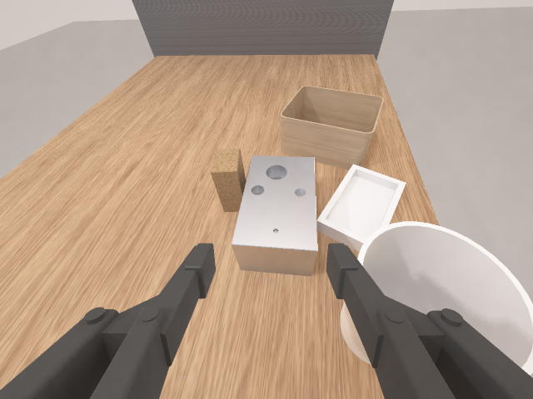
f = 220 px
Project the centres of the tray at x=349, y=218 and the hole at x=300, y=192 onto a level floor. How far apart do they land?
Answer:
79mm
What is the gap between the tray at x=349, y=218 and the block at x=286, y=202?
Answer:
5mm
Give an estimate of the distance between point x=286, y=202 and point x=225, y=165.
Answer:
75mm
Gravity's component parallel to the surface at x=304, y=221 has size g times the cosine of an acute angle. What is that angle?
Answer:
90°
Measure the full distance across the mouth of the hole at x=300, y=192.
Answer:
11mm
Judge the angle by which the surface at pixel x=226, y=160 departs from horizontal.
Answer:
0°
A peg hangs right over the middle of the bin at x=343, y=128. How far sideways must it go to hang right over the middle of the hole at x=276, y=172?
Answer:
147mm
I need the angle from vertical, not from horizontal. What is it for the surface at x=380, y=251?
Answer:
6°
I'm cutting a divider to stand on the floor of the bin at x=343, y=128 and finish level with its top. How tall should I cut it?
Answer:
60mm
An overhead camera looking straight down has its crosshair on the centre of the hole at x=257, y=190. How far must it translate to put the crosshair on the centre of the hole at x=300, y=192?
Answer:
43mm
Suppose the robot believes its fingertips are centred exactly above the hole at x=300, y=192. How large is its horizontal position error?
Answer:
105mm
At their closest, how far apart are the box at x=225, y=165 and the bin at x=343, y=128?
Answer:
90mm
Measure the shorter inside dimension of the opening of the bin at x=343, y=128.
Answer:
96mm
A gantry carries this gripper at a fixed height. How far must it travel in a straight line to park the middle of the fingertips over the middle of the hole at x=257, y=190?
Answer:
108mm
